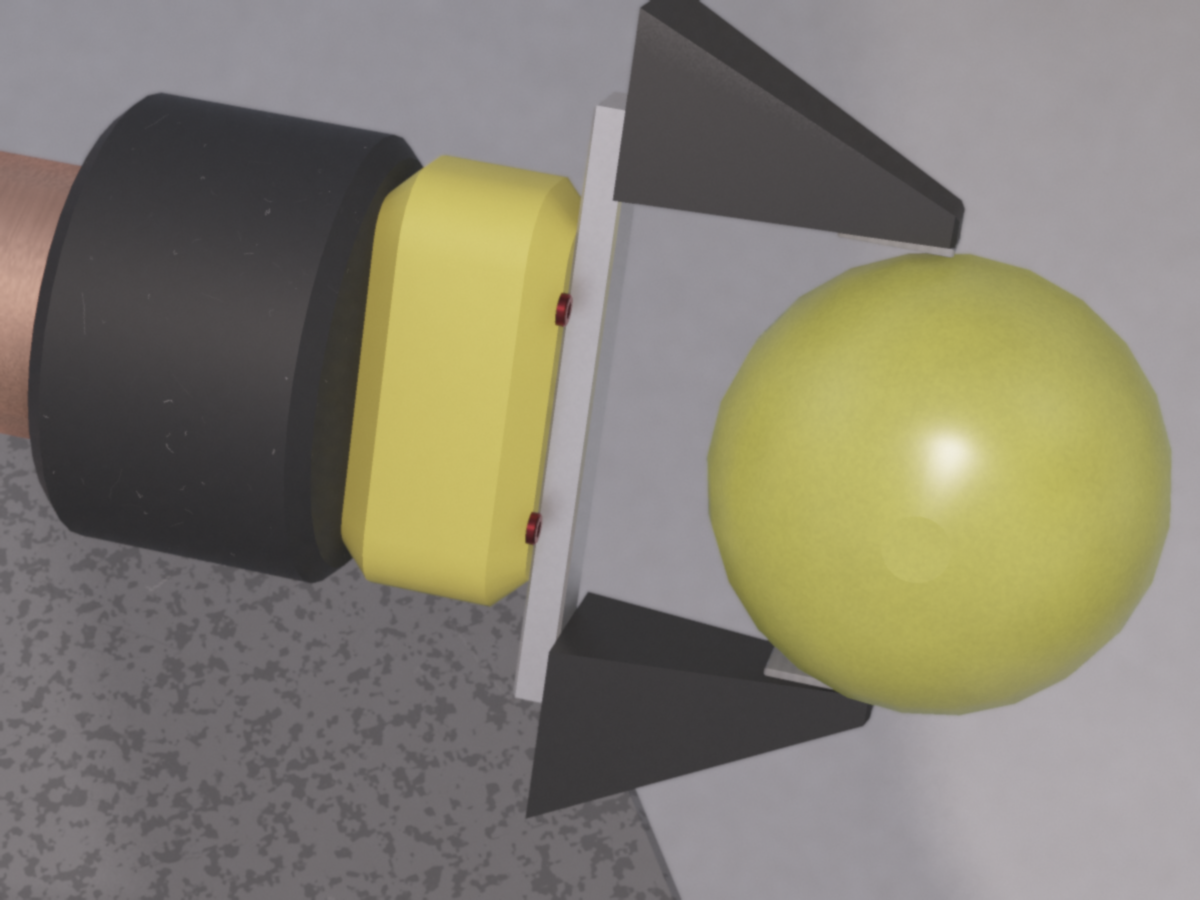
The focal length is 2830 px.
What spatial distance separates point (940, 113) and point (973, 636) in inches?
58.70

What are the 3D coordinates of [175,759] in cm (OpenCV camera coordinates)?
(-8.3, 6.1, 55.7)

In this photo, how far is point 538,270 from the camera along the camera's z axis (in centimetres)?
40.7

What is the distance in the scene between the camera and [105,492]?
414 mm

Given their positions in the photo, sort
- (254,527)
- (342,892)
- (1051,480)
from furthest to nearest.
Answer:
1. (342,892)
2. (254,527)
3. (1051,480)

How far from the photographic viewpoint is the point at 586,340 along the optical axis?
1.366 feet

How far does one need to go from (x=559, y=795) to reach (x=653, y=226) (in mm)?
1377

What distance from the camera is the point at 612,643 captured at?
1.410ft

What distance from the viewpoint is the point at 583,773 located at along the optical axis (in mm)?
429

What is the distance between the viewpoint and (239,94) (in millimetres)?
1848

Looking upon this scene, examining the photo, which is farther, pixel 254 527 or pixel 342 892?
pixel 342 892

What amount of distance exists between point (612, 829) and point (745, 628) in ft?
3.56

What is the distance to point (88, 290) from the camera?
40.2 cm

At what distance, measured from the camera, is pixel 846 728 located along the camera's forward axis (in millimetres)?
425

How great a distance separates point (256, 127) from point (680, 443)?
1.29 metres

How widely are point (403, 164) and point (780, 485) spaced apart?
0.260ft

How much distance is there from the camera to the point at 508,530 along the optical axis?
420mm

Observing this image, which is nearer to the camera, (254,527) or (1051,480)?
(1051,480)

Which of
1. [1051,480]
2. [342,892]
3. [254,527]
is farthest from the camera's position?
[342,892]

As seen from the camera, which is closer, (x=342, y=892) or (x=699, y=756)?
(x=699, y=756)

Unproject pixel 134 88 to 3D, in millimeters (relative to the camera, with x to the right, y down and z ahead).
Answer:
(-304, -236, 1849)

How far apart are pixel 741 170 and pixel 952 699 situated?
8.0 centimetres

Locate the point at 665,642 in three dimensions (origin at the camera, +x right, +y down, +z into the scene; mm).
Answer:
(10, 29, 433)
